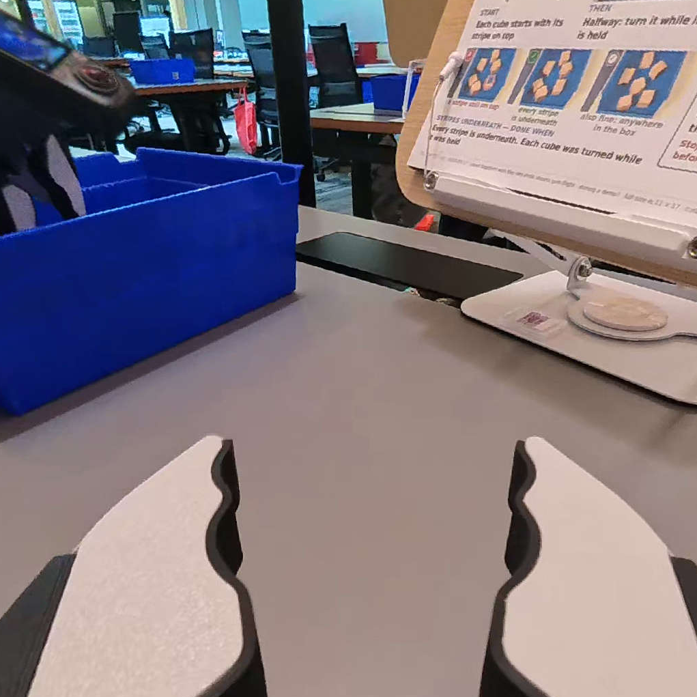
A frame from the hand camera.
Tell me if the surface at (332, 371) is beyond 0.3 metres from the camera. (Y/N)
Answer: Y
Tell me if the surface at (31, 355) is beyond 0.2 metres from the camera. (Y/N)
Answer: Y
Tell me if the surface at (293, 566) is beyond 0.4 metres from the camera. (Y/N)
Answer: N
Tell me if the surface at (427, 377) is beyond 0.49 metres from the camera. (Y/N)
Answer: N
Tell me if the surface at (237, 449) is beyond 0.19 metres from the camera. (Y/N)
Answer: Y
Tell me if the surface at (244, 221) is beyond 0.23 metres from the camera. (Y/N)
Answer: Y
